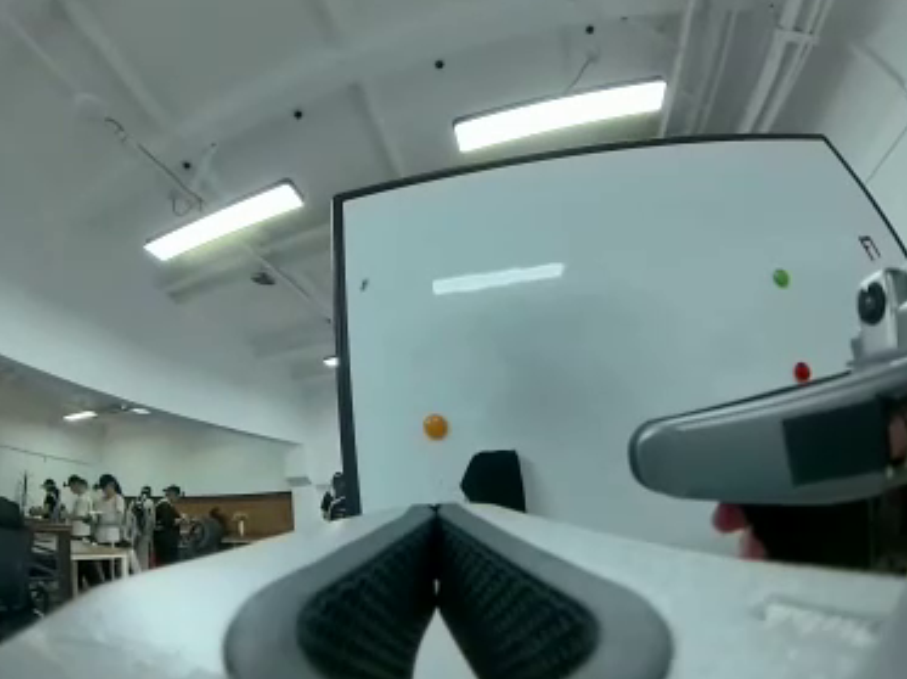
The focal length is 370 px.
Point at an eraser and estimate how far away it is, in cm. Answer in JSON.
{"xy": [492, 483], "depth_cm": 39.9}
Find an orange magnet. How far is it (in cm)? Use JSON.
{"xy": [436, 424], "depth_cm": 46.4}
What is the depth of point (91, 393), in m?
3.097
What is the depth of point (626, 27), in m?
1.931
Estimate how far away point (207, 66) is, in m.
1.990
